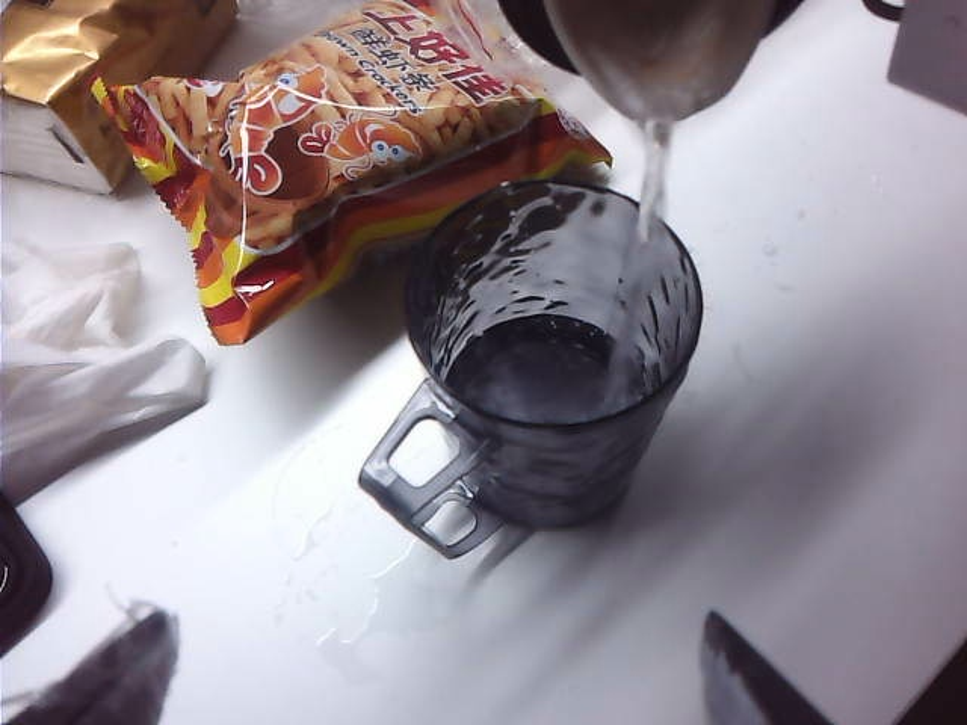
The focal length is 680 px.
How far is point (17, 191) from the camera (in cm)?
32.9
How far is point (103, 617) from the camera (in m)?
0.234
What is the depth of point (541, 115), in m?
0.287
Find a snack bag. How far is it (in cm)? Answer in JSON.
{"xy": [349, 144], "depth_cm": 24.6}
